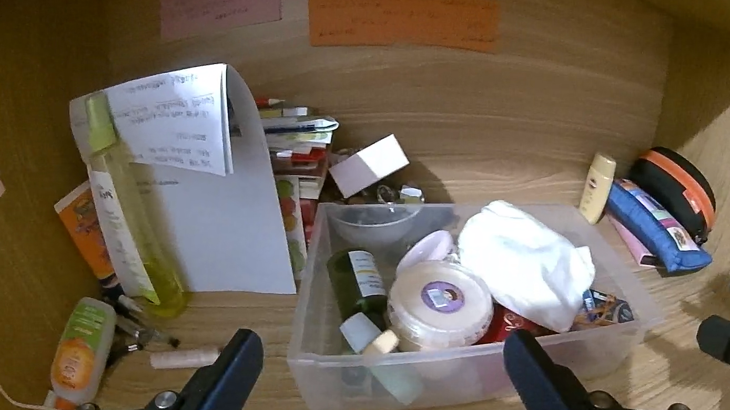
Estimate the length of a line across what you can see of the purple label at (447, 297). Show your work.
True span ≈ 2.9 cm
Edges: (421, 292), (464, 301)
Apparent span = sqrt((464 - 421)^2 + (301 - 292)^2) = 44 px
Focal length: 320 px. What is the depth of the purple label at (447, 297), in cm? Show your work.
Depth = focal length * true span / apparent span = 320 * 2.9 / 44 = 21.1 cm
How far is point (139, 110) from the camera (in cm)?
16.3
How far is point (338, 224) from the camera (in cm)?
29.2
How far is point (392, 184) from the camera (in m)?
0.335
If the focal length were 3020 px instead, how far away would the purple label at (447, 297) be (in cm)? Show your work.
Depth = focal length * true span / apparent span = 3020 * 2.9 / 44 = 199.0 cm
